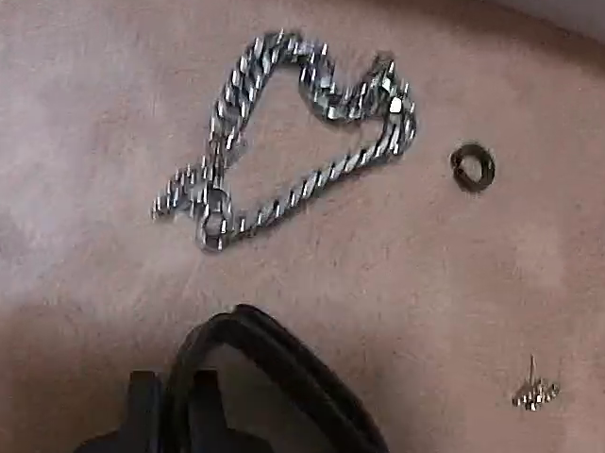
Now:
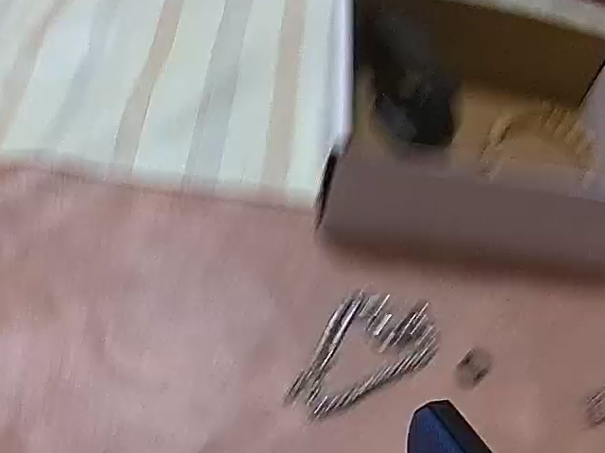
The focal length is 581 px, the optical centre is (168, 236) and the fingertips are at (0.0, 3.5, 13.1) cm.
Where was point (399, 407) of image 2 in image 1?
[358, 230]
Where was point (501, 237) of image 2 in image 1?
out of view
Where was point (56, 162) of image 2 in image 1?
out of view
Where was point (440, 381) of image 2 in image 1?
[420, 190]
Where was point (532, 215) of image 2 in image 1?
out of view
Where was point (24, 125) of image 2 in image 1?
out of view
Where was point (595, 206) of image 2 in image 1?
out of view
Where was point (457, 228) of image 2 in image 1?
out of view
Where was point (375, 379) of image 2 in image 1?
[315, 180]
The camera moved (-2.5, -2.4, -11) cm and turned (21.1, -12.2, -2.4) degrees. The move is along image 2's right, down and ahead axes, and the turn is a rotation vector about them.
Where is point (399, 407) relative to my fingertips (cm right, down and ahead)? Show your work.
In image 1: (358, 230)
Lens distortion: too large to triangulate
Estimated depth ≈ 22.8 cm
Right of the camera ≈ 9.9 cm
Down from the camera ≈ 7.3 cm
Offset = (right, down, depth) - fingertips = (9.9, 7.3, 22.8) - (0.0, 3.5, 13.1) = (9.9, 3.8, 9.7) cm
Is that point where the fingertips would close? no
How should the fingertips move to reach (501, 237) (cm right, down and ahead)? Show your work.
In image 1: out of view, so can't triangulate
Estimated depth ≈ 23.9 cm
Right of the camera ≈ 15.5 cm
Down from the camera ≈ 0.0 cm
Offset = (right, down, depth) - fingertips = (15.5, 0.0, 23.9) - (0.0, 3.5, 13.1) = (15.5, -3.5, 10.8) cm
Is that point where the fingertips would close? no
